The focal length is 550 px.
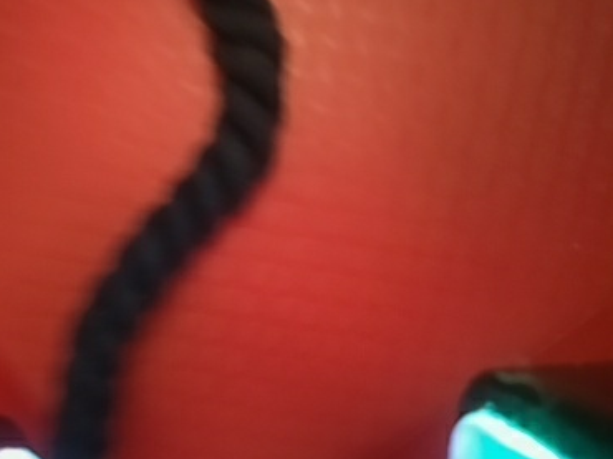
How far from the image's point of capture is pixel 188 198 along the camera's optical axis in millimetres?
143

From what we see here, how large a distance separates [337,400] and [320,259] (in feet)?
0.131

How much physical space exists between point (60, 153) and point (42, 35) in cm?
3.1

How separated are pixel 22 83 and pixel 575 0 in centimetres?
14.7

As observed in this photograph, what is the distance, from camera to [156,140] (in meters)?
0.142

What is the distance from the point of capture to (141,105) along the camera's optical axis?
0.141 meters

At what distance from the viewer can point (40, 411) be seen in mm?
143

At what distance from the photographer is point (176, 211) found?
0.143 metres

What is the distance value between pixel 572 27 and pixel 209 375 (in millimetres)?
134

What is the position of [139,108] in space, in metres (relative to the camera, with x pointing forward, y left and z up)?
(0.141, 0.043, 0.032)

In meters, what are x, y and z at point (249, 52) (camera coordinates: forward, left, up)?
(0.141, 0.014, 0.045)

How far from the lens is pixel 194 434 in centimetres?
14.8

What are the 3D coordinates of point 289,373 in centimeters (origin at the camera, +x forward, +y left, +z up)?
(14.9, 0.5, -4.0)

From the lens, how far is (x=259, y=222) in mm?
145

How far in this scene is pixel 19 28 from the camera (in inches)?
5.38

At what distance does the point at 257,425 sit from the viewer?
0.149 m

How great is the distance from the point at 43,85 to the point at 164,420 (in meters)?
0.096

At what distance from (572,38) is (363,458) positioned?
0.127 metres
